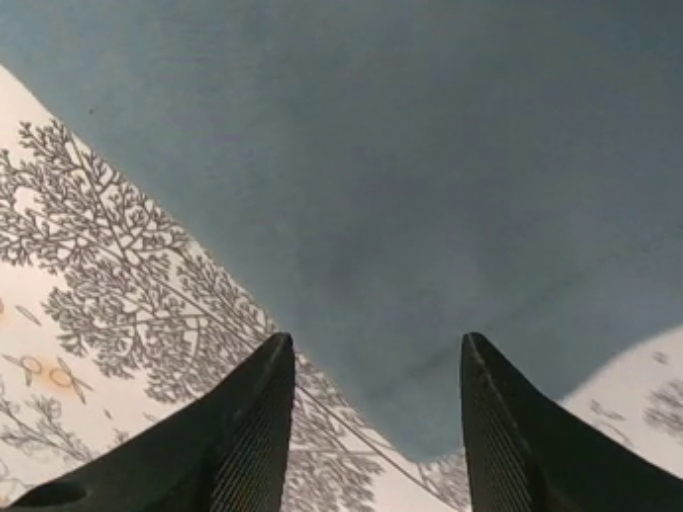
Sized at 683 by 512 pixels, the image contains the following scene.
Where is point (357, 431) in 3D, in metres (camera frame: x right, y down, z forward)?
(0.004, 0.047, 0.211)

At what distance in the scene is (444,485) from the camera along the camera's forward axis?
0.216 metres

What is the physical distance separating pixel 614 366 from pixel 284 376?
0.290 ft

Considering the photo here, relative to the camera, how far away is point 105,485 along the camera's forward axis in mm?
79

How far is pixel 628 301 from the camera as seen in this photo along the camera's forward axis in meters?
0.166

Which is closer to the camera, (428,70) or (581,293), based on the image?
(428,70)

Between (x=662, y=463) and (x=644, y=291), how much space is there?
0.183 feet

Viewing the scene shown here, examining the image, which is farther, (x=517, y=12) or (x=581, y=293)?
(x=581, y=293)

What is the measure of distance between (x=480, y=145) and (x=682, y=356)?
7.0cm

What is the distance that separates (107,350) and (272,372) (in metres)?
0.107

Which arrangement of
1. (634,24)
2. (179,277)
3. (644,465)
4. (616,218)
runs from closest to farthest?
(644,465), (634,24), (616,218), (179,277)

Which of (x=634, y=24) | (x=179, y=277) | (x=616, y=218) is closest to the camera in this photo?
(x=634, y=24)

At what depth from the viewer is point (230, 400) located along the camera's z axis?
0.109m

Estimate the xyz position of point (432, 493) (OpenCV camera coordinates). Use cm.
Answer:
(2.6, 6.7, 21.9)

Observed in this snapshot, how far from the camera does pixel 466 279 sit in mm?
172

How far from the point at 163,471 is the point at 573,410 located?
0.131 m

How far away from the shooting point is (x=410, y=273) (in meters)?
0.175

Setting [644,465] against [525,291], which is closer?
[644,465]

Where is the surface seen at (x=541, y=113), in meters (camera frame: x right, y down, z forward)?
(0.038, -0.027, 0.146)

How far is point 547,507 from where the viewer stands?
0.231ft

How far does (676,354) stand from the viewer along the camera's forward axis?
172 millimetres

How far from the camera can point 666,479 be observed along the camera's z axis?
0.079 m

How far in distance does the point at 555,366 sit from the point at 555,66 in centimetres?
7.5
